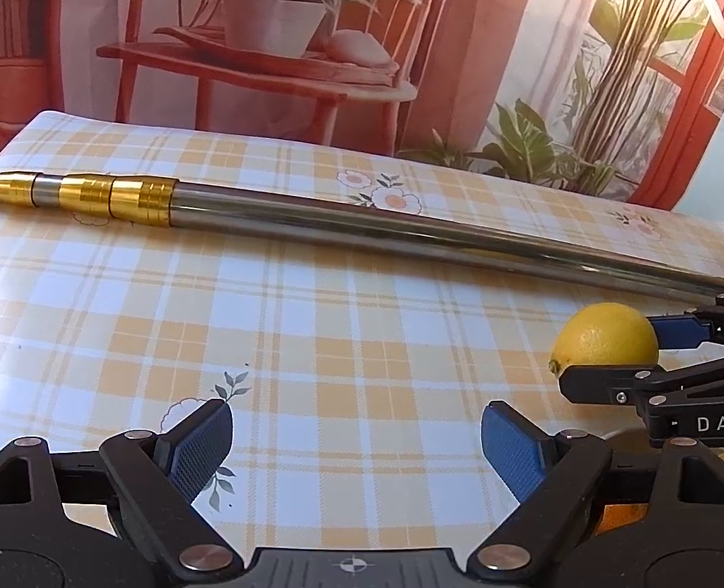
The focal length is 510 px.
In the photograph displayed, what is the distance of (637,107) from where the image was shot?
651 millimetres

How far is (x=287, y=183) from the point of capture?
366 millimetres

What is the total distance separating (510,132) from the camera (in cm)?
71.1

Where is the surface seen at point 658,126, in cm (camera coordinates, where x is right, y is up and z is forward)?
(46.6, 26.1, 66.5)

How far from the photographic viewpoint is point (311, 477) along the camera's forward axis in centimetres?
20.9

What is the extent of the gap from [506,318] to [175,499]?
10.42 inches

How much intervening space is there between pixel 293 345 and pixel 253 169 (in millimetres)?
171

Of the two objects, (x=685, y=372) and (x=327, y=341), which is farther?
(x=327, y=341)

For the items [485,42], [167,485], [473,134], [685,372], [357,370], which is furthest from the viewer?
[473,134]

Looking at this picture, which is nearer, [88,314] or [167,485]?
[167,485]

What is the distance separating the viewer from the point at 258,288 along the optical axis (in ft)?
0.927

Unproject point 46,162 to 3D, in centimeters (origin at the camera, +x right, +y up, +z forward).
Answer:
(-24.5, 10.2, 33.0)

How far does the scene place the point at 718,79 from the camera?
599 millimetres

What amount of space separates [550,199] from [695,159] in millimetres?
479

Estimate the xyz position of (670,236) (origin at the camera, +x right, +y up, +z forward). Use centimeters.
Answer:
(32.3, 6.0, 45.8)

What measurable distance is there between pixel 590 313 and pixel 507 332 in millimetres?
65

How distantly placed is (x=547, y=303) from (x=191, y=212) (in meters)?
0.237

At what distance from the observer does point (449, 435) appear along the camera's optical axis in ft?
0.784

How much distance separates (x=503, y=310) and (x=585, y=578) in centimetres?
26.9

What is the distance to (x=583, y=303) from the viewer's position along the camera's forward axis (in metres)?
0.336

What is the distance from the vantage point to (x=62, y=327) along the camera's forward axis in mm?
231

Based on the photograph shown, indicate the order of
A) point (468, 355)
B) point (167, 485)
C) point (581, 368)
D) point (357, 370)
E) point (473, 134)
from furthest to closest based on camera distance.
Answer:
point (473, 134), point (468, 355), point (357, 370), point (581, 368), point (167, 485)

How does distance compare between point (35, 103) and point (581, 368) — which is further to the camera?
point (35, 103)
